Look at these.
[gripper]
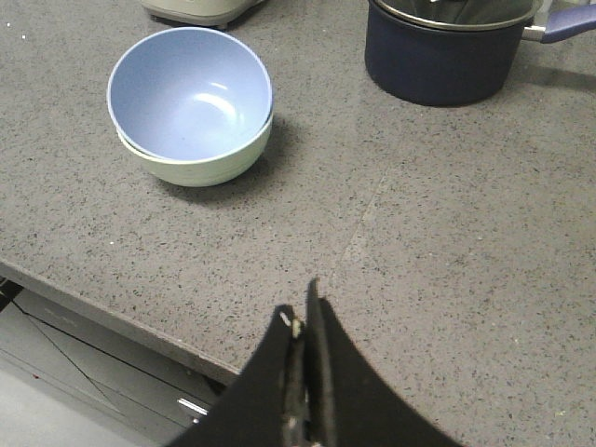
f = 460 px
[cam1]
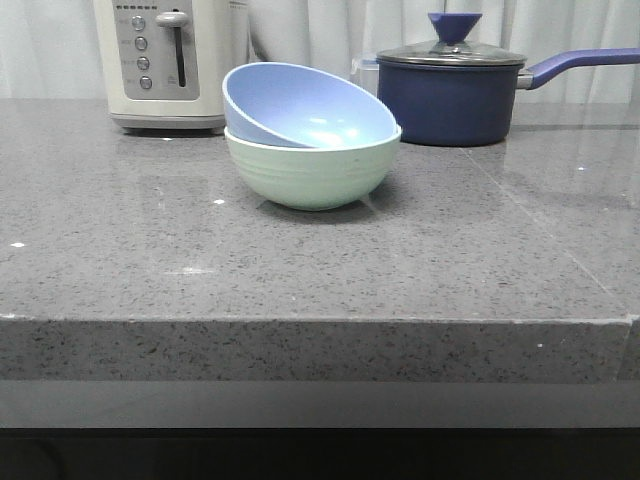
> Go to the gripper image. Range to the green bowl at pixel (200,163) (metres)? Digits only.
0.352
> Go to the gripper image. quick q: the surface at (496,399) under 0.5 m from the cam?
Yep
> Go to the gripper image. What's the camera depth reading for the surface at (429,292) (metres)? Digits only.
0.333
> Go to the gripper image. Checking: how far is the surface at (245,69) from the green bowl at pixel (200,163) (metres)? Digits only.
0.111
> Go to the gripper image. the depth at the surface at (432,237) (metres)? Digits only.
0.366
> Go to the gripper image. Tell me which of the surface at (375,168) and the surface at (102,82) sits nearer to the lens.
surface at (375,168)
